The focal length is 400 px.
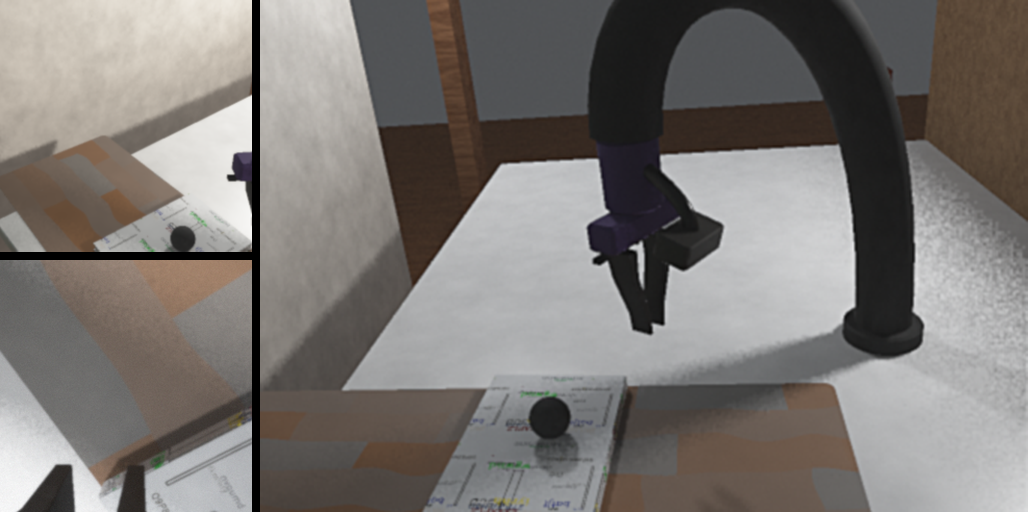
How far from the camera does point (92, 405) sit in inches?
8.47

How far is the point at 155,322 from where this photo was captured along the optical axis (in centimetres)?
19.8

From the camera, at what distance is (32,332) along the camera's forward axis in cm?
20.9

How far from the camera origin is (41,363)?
0.21 m

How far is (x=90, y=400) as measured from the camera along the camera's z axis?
0.21 meters
